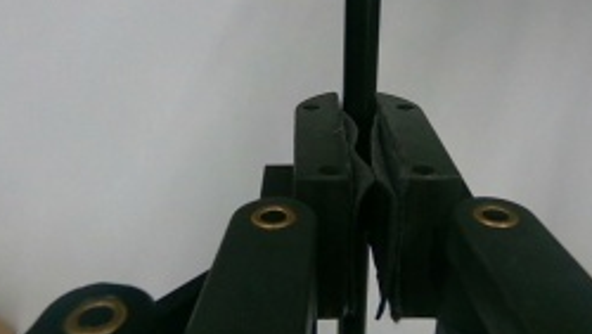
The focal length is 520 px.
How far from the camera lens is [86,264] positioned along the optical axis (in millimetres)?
226

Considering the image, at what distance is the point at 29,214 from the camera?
0.239 metres

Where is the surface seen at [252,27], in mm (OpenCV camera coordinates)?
(-23, -75, 276)

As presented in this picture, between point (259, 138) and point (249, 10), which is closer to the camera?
point (259, 138)

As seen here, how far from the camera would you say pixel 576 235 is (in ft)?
0.689

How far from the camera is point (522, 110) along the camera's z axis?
0.238m

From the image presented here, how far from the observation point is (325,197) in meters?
0.080

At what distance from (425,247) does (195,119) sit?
18.9 cm

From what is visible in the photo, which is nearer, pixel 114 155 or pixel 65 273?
pixel 65 273

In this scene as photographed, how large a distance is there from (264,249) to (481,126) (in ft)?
0.633

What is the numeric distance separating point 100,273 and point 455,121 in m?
0.172

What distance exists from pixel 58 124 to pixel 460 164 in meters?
0.196

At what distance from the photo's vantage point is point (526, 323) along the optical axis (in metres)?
0.052

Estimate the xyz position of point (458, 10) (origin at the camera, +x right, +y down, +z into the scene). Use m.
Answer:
(0.086, -0.083, 0.268)

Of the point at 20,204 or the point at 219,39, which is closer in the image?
the point at 20,204

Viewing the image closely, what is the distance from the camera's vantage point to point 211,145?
0.246 meters

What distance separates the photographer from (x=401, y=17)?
269 mm
